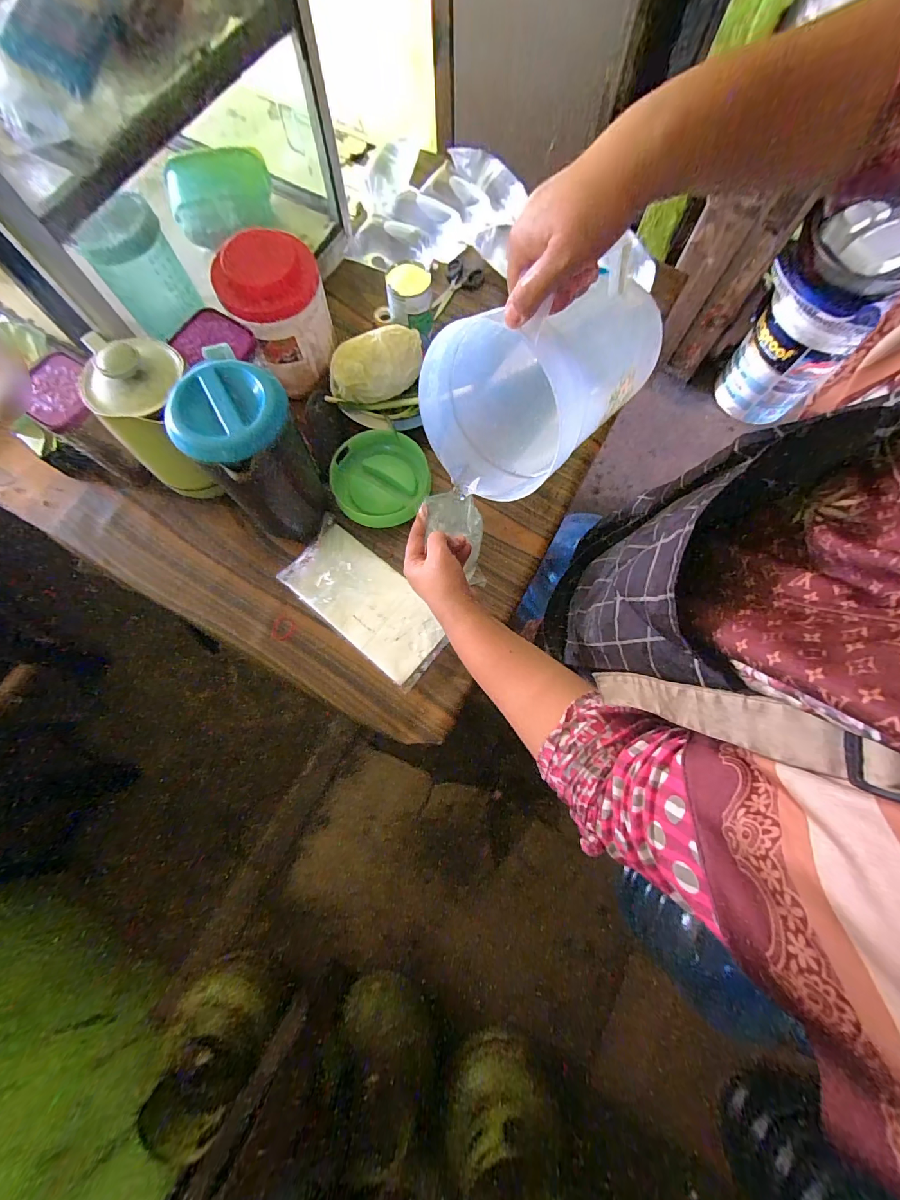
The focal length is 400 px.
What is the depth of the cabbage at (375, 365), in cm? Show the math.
Edge pixels: (329, 365), (421, 365)
Real size ≈ 14.8 cm
Size in pixels = 421 − 329 = 92 px
Depth = focal length × real size / size in pixels = 400 × 14.8 / 92 = 64.3 cm
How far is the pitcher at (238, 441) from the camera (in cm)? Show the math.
Edge pixels: (183, 374), (327, 512)
Real size ≈ 26.7 cm
Size in pixels = √((327 − 183)² + (512 − 374)²) = 199 px
Depth = focal length × real size / size in pixels = 400 × 26.7 / 199 = 53.7 cm
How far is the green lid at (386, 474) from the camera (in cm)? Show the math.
Edge pixels: (328, 479), (431, 479)
Real size ≈ 16.4 cm
Size in pixels = 431 − 328 = 103 px
Depth = focal length × real size / size in pixels = 400 × 16.4 / 103 = 63.7 cm
